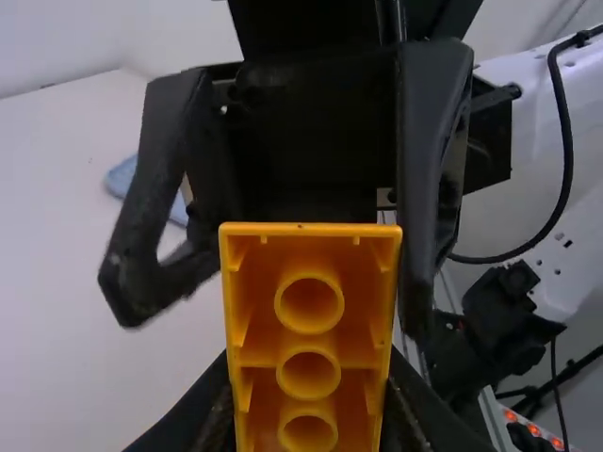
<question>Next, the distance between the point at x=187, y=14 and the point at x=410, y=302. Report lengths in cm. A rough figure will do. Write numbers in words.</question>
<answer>eighty-seven centimetres</answer>
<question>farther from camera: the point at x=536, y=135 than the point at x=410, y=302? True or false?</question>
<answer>true</answer>
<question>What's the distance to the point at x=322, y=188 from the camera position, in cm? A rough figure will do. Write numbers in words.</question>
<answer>fourteen centimetres</answer>
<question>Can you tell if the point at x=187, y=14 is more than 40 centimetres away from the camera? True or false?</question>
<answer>true</answer>
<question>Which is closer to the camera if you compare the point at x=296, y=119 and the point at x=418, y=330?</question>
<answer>the point at x=418, y=330</answer>
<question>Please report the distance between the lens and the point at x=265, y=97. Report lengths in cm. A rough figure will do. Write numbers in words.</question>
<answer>twelve centimetres</answer>
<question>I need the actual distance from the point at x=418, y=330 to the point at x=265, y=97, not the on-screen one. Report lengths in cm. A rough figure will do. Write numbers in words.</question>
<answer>nine centimetres</answer>
